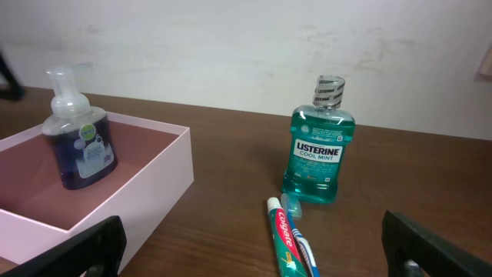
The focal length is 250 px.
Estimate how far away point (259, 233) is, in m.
0.309
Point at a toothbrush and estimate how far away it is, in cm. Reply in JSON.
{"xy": [301, 241], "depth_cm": 28.0}
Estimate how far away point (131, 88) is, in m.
0.686
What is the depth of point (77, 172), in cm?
34.9
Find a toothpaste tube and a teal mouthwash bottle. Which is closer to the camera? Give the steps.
Toothpaste tube: pixel (286, 249), depth ~ 26.6 cm
Teal mouthwash bottle: pixel (324, 124), depth ~ 29.7 cm
Compare the depths: 26.6 < 29.7
Answer: toothpaste tube
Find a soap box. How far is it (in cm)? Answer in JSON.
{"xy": [48, 212], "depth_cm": 32.1}
